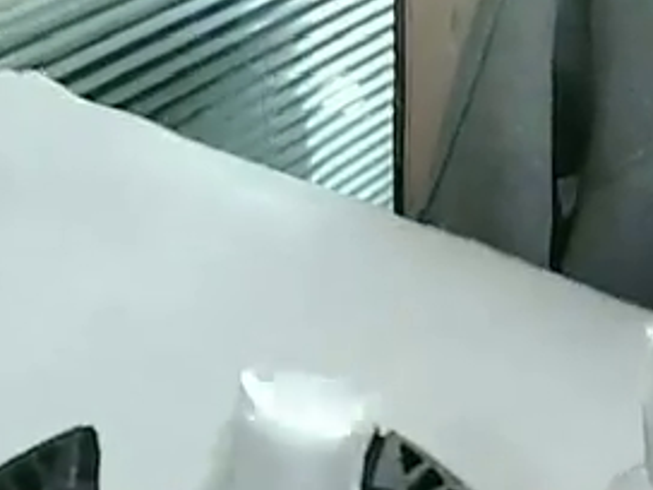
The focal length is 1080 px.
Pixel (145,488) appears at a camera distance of 45.3 cm.
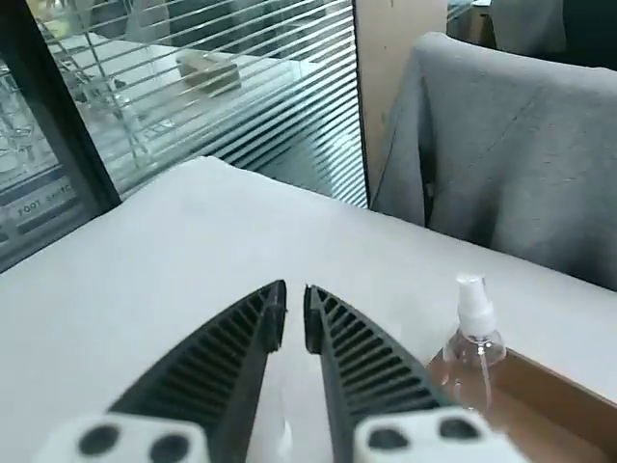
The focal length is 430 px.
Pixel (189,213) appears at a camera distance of 66.2 cm.
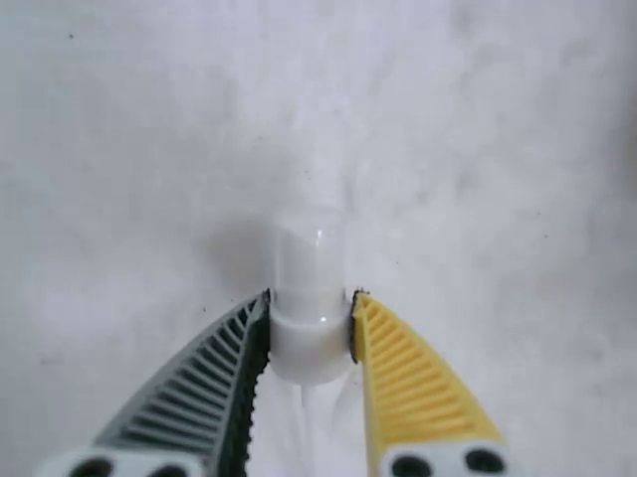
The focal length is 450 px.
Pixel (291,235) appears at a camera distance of 11.7 cm.
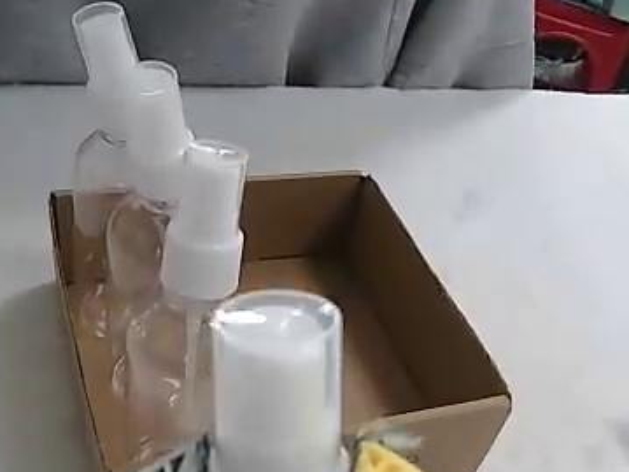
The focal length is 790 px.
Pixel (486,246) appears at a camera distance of 46.2 cm.
